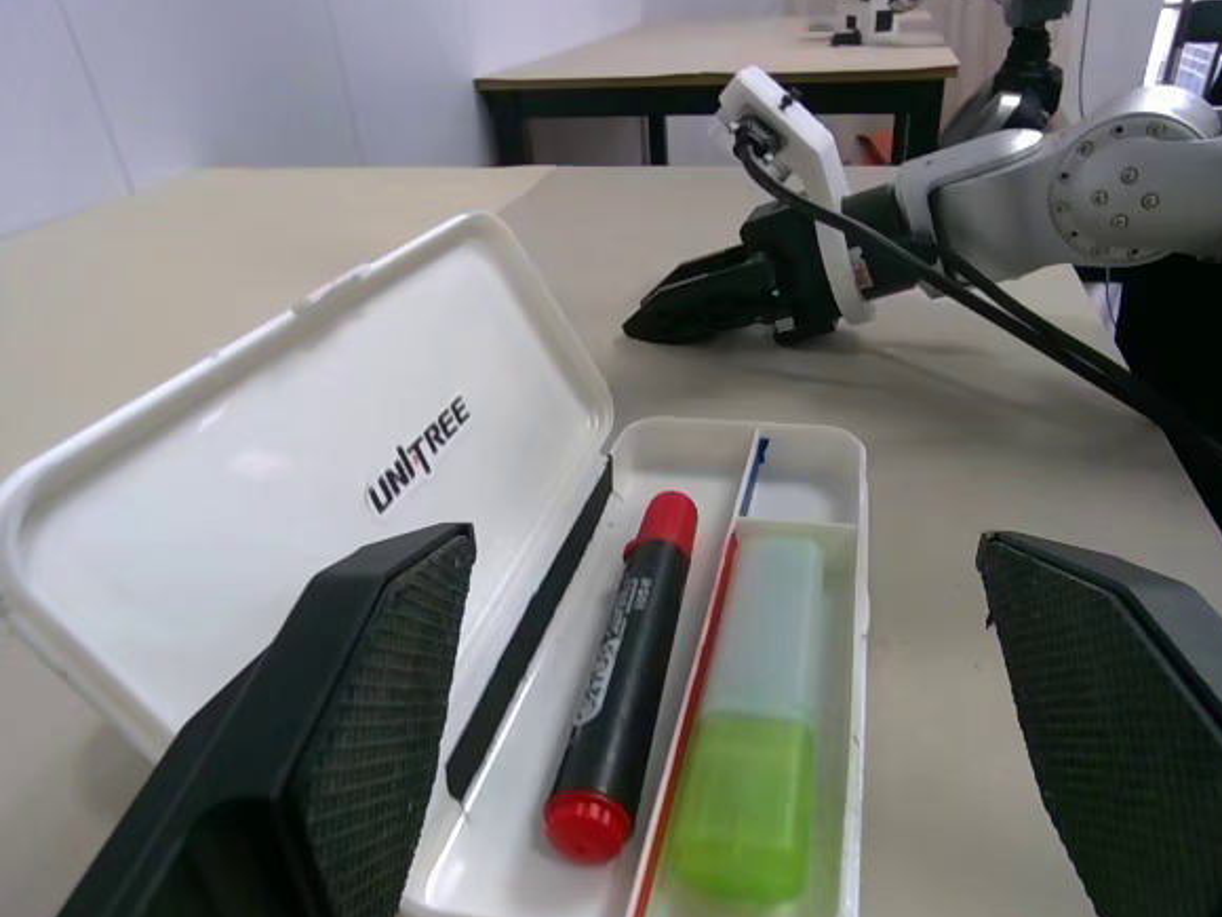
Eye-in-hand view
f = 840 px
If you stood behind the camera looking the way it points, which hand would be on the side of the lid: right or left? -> left
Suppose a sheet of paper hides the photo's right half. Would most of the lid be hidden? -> no
